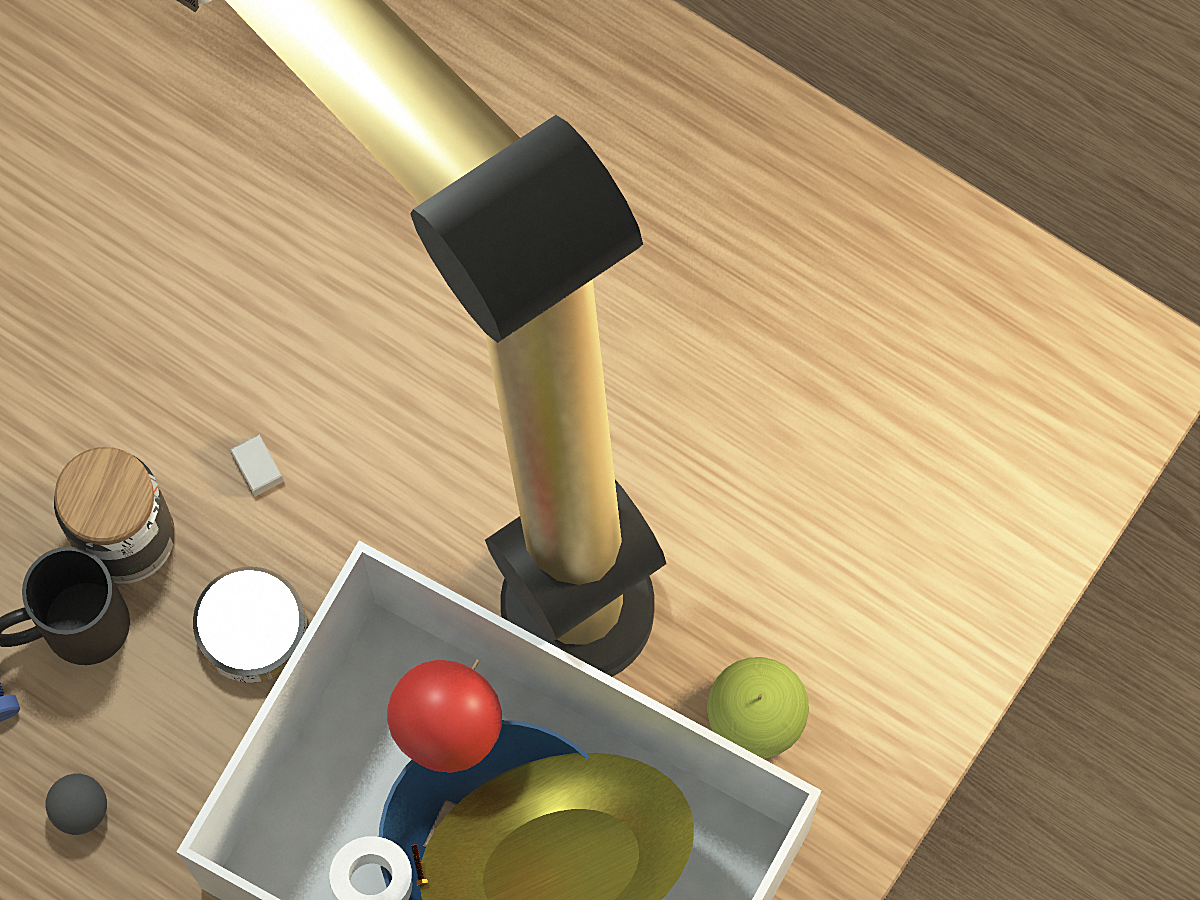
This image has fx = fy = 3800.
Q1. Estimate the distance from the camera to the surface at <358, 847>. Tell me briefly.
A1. Maybe 9.1ft.

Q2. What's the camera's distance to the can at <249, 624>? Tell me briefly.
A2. It's 9.4ft away.

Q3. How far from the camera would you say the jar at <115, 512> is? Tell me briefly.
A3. The depth is 9.2ft.

